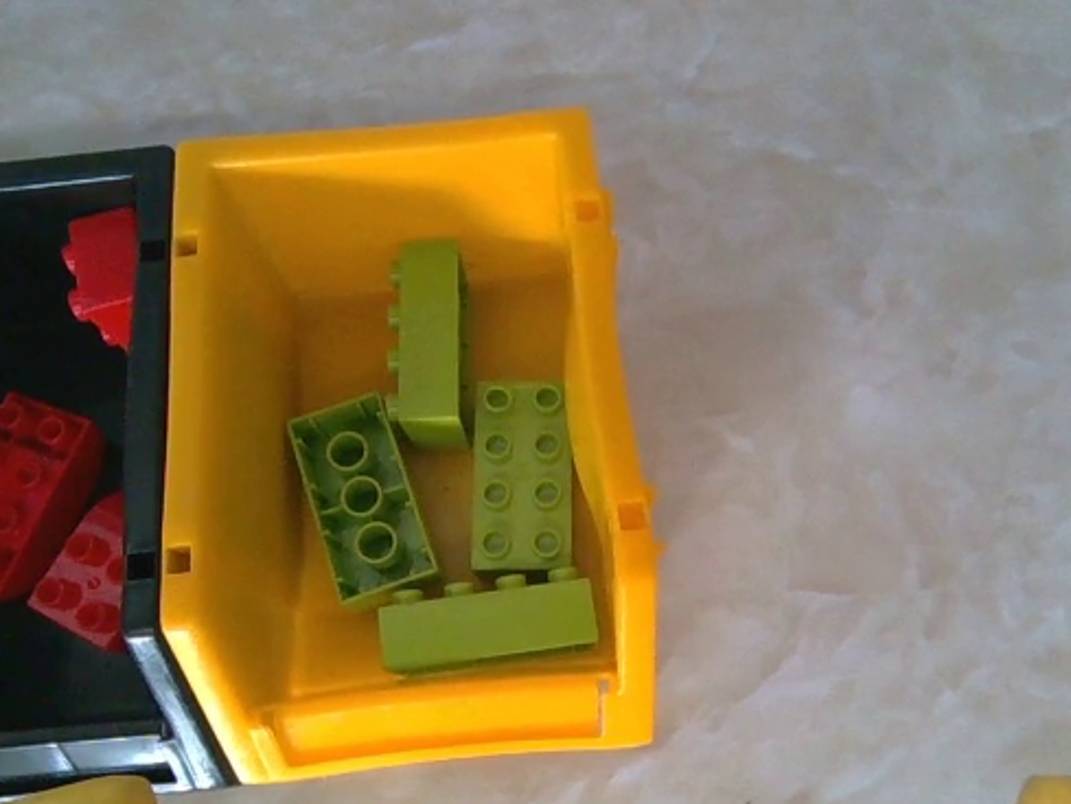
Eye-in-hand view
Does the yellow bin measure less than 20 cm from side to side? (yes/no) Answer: yes
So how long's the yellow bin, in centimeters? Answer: roughly 18.0 cm
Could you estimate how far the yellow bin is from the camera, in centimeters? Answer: roughly 26.8 cm
